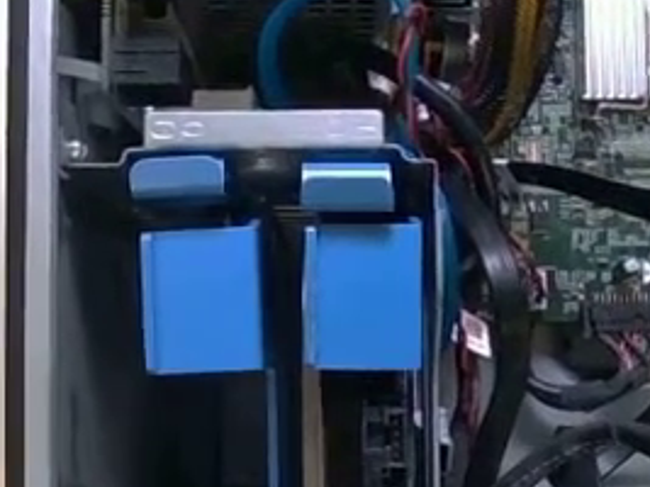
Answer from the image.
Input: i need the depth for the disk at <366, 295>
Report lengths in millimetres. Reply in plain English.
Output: I'd say 174 mm.
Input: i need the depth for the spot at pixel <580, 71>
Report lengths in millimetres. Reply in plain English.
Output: I'd say 315 mm.
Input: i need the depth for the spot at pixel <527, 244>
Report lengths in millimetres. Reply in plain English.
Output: I'd say 311 mm.
